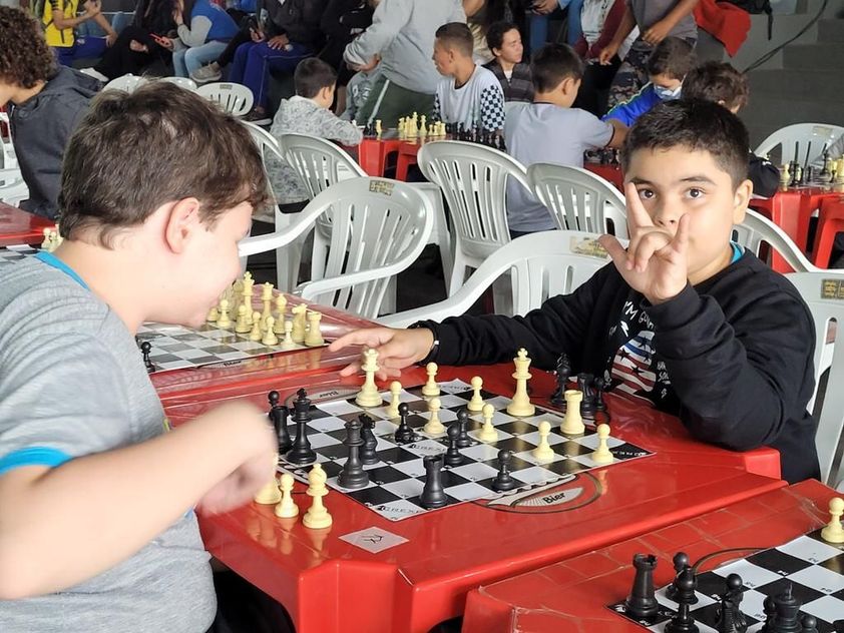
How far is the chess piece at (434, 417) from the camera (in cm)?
177.3
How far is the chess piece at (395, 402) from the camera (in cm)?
188.4
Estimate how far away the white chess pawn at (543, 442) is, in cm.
167.8
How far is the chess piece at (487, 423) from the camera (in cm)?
175.5
